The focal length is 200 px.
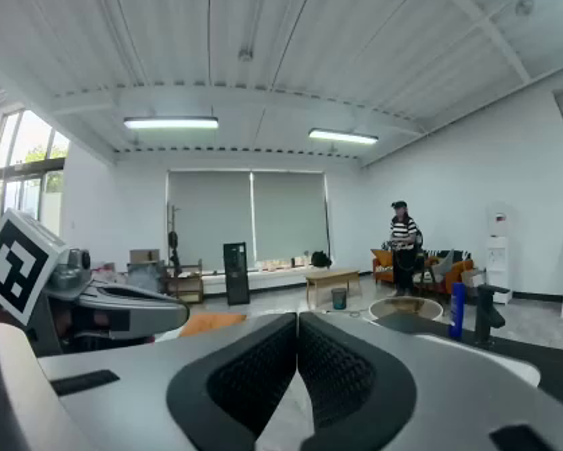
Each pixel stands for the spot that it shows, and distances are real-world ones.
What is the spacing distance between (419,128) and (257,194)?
3260 millimetres

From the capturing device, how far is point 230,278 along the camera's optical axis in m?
3.261

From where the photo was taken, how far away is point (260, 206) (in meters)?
4.114

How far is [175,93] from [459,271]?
417.9 cm

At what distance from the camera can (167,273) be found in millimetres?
3409

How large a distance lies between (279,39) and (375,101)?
1.579 m

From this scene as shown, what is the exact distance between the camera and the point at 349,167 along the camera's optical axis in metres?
4.484

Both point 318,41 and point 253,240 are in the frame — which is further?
point 253,240

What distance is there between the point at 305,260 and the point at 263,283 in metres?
1.012

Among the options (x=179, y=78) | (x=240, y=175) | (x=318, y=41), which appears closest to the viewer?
(x=318, y=41)

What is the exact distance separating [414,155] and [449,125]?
852mm

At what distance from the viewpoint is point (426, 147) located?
2905 millimetres

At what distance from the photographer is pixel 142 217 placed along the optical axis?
3444 mm

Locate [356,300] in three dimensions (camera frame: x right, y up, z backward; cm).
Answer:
(113.5, -118.2, -293.3)

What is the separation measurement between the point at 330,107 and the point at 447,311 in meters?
2.997

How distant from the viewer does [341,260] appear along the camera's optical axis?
171.96 inches

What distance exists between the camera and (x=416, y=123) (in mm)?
2737

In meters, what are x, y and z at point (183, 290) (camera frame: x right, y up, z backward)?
(-1.710, -1.134, -3.372)

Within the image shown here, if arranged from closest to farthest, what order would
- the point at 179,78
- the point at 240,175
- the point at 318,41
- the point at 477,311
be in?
the point at 477,311 → the point at 318,41 → the point at 179,78 → the point at 240,175

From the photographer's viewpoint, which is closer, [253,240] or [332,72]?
[332,72]

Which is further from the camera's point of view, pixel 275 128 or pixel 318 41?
pixel 275 128

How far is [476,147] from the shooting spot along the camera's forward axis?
80.64 inches

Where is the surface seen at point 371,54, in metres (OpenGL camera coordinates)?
(0.853, 1.686, -1.499)
